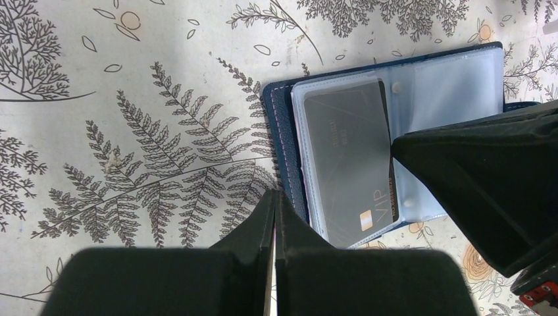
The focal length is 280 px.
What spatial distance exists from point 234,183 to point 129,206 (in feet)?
0.161

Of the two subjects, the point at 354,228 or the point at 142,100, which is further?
the point at 354,228

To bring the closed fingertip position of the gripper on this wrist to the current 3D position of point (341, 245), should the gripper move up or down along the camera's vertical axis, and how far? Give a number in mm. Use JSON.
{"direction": "down", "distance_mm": 31}

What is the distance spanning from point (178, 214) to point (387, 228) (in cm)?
12.2

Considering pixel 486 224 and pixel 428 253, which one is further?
pixel 486 224

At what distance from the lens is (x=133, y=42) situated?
0.120 meters

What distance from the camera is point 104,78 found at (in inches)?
4.66

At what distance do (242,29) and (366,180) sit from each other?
0.339ft

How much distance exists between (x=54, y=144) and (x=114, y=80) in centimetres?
3.6

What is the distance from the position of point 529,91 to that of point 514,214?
0.491 feet

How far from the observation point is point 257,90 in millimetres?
141

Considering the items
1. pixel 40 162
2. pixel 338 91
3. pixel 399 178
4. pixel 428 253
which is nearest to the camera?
pixel 428 253

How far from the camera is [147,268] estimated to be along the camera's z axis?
0.032m

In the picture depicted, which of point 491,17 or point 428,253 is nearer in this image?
point 428,253

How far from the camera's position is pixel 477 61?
0.586 feet

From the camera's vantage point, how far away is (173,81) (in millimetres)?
127

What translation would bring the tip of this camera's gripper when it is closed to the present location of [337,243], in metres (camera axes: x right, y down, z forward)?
(0.035, 0.029, 0.014)

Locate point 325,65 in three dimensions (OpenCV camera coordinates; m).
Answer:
(0.024, -0.051, 0.151)

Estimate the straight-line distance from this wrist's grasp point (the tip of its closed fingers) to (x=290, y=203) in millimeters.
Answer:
29

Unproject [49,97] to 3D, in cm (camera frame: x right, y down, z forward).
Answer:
(-9.3, -2.6, 11.3)

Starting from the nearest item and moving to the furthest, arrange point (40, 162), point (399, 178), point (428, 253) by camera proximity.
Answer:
point (428, 253), point (40, 162), point (399, 178)

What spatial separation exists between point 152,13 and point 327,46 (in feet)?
0.279

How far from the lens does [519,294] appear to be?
0.369 feet

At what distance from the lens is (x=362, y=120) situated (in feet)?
0.509

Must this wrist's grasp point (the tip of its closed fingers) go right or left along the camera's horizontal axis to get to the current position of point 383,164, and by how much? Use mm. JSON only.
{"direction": "right", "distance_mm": 62}

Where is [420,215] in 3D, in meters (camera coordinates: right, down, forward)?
(0.088, 0.035, 0.178)

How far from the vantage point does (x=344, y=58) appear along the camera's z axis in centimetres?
15.4
